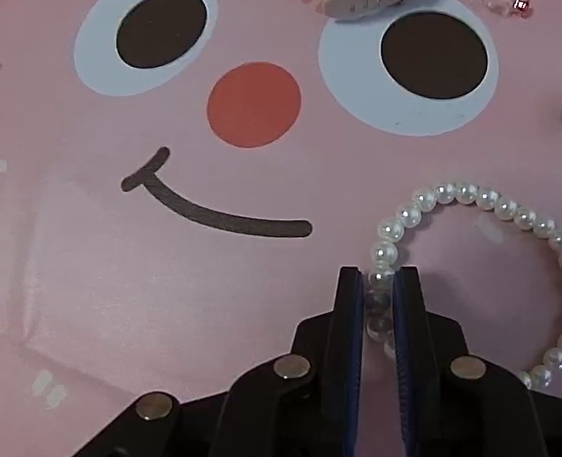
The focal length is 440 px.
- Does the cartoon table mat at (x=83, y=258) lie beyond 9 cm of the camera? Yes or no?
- Yes
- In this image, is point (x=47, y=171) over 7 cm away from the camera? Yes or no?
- Yes
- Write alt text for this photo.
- A black gripper holds a loop of pearly white beads over a pink surface printed with a smiling cartoon face.
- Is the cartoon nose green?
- No, the cartoon nose is red.
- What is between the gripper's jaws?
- A string of pearly beads
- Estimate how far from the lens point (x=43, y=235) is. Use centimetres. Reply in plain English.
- From the look of it, point (x=43, y=235) is 15.5 cm from the camera.
